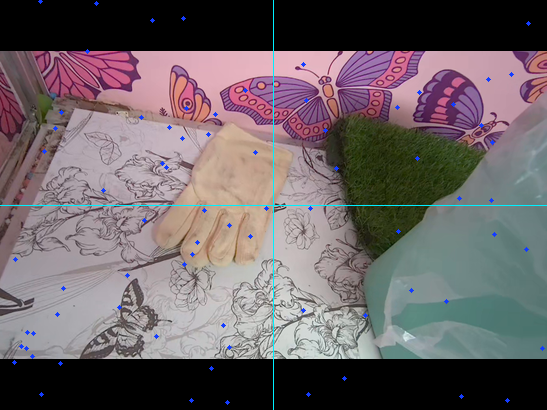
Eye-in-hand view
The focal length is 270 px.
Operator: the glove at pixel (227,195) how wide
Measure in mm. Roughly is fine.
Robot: 133mm
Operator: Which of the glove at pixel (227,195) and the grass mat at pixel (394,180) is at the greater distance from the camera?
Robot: The grass mat
